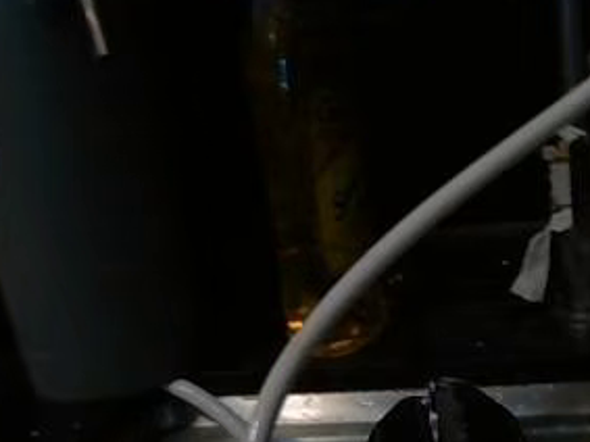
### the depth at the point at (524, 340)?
18.9 inches

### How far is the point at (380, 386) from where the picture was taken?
18.8 inches

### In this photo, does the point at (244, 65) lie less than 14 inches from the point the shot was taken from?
no

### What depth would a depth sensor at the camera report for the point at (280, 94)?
18.5 inches

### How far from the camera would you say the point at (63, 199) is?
18.4 inches

